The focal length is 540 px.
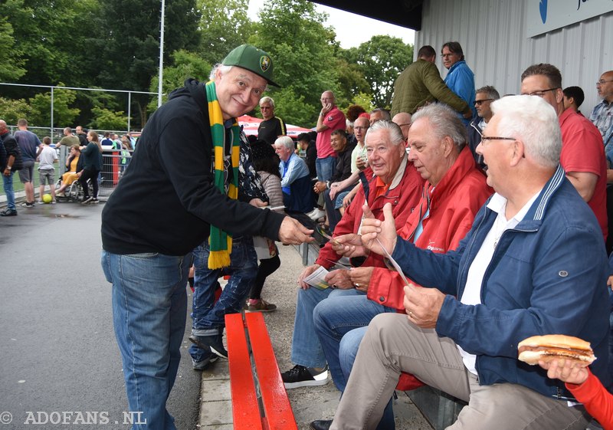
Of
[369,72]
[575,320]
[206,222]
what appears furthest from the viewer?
[369,72]

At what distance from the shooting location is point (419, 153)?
3.41 metres

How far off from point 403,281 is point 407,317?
0.58ft

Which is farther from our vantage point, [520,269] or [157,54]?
[157,54]

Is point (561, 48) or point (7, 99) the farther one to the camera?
point (7, 99)

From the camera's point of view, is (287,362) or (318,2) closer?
(287,362)

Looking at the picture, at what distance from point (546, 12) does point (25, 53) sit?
48120 millimetres

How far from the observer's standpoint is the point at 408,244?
271 cm

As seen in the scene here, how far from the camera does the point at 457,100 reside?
5961 millimetres

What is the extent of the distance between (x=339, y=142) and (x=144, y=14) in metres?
49.4

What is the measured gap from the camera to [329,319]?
3.19 meters

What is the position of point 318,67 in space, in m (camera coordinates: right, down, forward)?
(0.81, -10.03, 36.78)

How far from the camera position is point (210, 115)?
2924mm

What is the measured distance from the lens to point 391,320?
8.14ft

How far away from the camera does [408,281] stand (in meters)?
2.46

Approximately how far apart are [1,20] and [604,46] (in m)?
43.6

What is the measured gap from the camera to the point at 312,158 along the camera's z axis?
432 inches

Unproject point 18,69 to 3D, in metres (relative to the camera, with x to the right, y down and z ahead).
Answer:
(-21.08, -10.66, 39.72)

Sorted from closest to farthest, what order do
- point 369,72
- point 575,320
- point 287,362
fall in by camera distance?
point 575,320 → point 287,362 → point 369,72

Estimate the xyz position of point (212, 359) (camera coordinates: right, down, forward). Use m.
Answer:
(-0.77, 1.18, 4.46)

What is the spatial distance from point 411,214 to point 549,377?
1920 mm

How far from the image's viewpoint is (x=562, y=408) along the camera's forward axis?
1994 mm

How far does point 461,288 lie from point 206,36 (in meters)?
68.4
